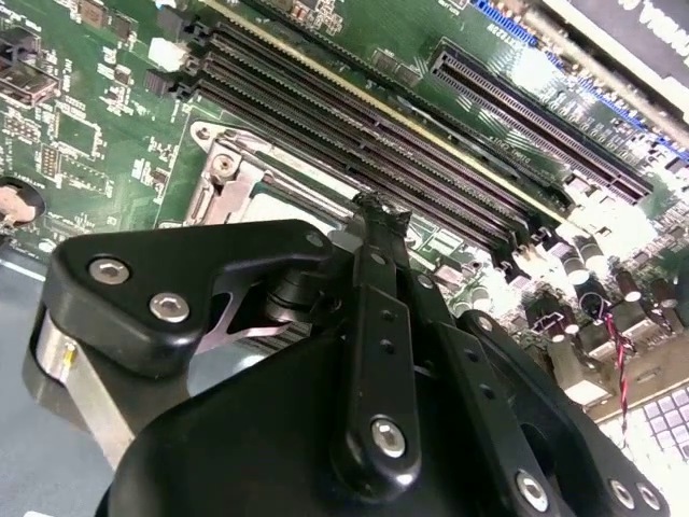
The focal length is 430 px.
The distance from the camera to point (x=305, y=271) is 10.8 cm.
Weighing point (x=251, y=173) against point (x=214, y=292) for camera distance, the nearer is point (x=214, y=292).
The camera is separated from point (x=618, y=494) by 7.4 cm.
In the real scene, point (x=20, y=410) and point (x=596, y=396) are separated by 32.1 cm, point to point.
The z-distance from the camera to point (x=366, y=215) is 14.9 cm.
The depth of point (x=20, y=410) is 25.8 cm.
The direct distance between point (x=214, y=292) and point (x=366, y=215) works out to 7.4 cm.
